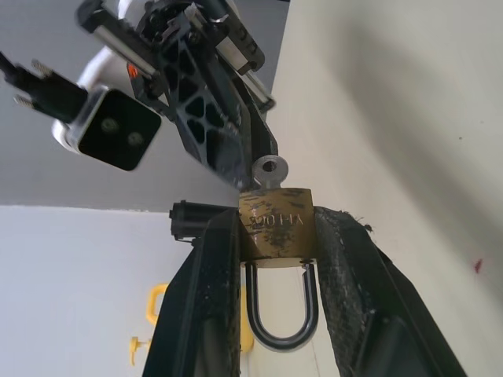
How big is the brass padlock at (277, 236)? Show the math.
Actual size ~ 2.4 cm
Edges: (276, 189), (279, 266)
Apparent size = sqrt((279 - 276)**2 + (266 - 189)**2) = 77 px
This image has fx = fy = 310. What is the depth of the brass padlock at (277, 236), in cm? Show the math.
Depth = focal length * actual size / apparent size = 310 * 2.4 / 77 = 9.7 cm
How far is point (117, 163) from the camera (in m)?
0.176
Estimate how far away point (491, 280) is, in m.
0.133
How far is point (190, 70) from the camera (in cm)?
11.4
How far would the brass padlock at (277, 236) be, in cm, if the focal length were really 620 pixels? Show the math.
Depth = focal length * actual size / apparent size = 620 * 2.4 / 77 = 19.3 cm
